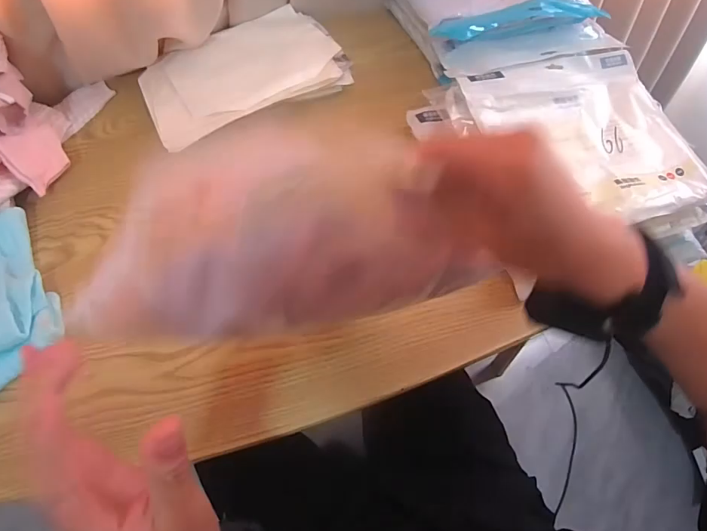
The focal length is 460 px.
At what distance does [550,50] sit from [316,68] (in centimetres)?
33.3

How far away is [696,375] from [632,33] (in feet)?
2.664

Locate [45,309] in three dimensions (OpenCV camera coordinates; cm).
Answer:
(-34.5, 5.4, 43.4)

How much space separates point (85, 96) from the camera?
0.620 meters

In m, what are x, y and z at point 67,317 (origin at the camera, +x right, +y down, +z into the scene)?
(-0.326, 0.064, 0.453)

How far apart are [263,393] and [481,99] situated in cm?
42.9

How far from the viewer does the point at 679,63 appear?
0.869 metres

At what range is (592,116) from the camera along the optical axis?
1.808 feet

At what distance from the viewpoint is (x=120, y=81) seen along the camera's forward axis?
0.641 meters

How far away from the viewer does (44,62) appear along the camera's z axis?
55.6 centimetres

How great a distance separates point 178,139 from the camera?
563 millimetres

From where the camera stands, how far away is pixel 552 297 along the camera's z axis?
0.948ft

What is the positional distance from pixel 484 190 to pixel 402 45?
563mm

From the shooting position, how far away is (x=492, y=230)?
0.223 metres

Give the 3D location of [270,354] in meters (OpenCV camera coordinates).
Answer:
(-0.083, 0.089, 0.454)

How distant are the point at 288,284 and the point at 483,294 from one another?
307mm

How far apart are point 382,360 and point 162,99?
46.2cm

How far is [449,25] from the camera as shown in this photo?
544mm
